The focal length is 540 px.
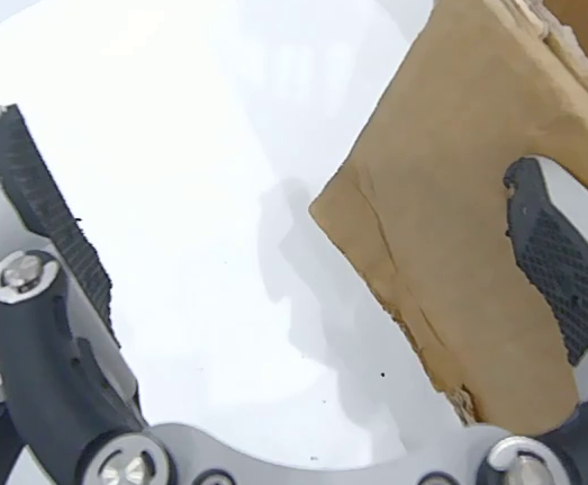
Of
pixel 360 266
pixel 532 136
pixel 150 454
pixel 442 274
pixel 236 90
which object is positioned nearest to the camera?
pixel 150 454

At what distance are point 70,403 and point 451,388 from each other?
184 millimetres

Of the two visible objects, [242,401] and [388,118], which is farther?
[242,401]

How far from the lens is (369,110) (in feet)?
0.884

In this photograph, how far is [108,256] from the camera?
282 millimetres

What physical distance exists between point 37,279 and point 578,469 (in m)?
0.082

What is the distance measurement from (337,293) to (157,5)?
0.191m

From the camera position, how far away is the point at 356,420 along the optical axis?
0.828 ft

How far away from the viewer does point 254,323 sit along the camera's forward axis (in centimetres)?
26.6

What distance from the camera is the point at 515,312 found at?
0.162 metres

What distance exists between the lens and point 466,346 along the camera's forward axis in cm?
19.9

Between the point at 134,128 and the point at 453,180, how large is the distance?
0.195 m

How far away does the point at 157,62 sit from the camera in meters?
0.292

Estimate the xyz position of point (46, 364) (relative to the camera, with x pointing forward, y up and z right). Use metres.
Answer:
(0.081, -0.017, -0.034)

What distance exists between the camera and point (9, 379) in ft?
0.266

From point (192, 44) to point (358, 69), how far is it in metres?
0.095

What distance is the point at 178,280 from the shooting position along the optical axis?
0.275 metres

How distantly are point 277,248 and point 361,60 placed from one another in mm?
106

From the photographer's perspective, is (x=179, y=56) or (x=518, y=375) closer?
(x=518, y=375)

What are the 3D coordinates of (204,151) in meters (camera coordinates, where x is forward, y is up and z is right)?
(0.281, 0.047, -0.047)

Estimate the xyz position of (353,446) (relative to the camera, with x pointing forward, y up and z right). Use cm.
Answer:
(25.1, -8.6, 2.6)

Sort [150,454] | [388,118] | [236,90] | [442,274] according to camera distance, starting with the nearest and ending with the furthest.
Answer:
1. [150,454]
2. [388,118]
3. [442,274]
4. [236,90]
